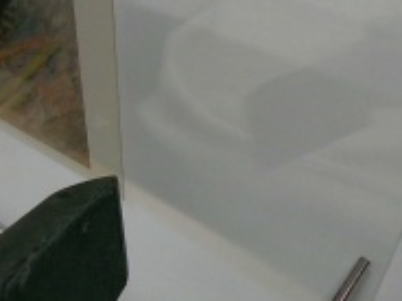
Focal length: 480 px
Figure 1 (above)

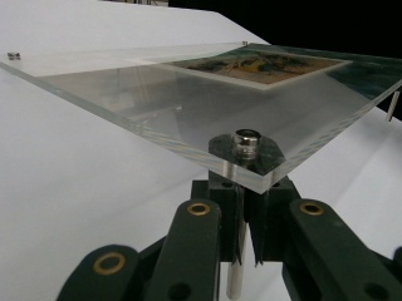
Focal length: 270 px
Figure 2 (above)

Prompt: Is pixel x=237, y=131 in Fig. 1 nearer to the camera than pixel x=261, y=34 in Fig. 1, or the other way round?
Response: Between pixel x=261, y=34 in Fig. 1 and pixel x=237, y=131 in Fig. 1, the one more in the foreground is pixel x=237, y=131 in Fig. 1.

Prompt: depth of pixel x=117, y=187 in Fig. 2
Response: The distance between the lens and pixel x=117, y=187 in Fig. 2 is 6.3 in.

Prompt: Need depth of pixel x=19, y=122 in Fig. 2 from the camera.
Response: From where the picture was taken, pixel x=19, y=122 in Fig. 2 is about 7.1 in away.

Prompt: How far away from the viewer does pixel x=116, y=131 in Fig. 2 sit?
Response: From where the picture was taken, pixel x=116, y=131 in Fig. 2 is about 7.8 in away.

